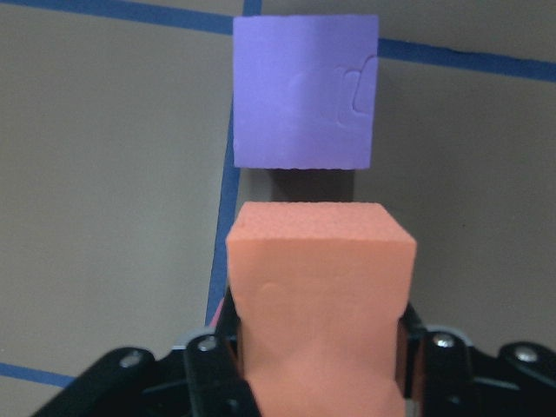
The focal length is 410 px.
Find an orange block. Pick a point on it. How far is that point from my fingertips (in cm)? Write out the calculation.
Where the fingertips would meet: at (314, 305), depth ≈ 15.9 cm
Orange block: at (319, 271), depth ≈ 12.2 cm
Ahead = object depth − fingertip depth = 12.2 − 15.9 = -3.7 cm
Right of the fingertips ≈ -0.1 cm
Down from the fingertips ≈ -1.9 cm
Distance = √(ahead² + right² + down²) = √((-3.7)² + (-0.1)² + (-1.9)²) = 4.2 cm
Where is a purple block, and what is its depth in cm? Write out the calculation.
Position in the image: (306, 69)
Edge pixels: (234, 92), (374, 92)
Size in pixels = 374 − 234 = 140 px
Real size ≈ 5.7 cm
Distance = focal length × real size ÷ size in pixels = 410 × 5.7 ÷ 140 = 16.7 cm
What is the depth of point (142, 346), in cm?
26.1
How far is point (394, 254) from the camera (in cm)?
12.1
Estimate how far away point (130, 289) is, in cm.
25.4
